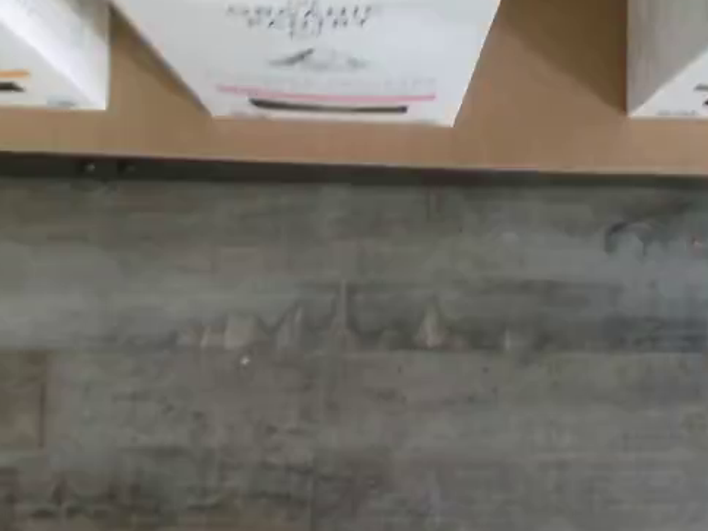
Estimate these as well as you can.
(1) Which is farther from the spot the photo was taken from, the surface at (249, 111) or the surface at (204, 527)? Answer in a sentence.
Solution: Given the surface at (249, 111) and the surface at (204, 527), the farther one from the lens is the surface at (204, 527).
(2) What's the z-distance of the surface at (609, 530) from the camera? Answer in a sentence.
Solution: Measured from the camera, the surface at (609, 530) is 488 mm away.
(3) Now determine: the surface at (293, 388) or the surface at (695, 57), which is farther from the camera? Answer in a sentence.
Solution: Ranking the surface at (293, 388) and the surface at (695, 57) by depth, the farther comes out as the surface at (293, 388).
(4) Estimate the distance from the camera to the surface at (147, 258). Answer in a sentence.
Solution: The depth of the surface at (147, 258) is 509 mm.
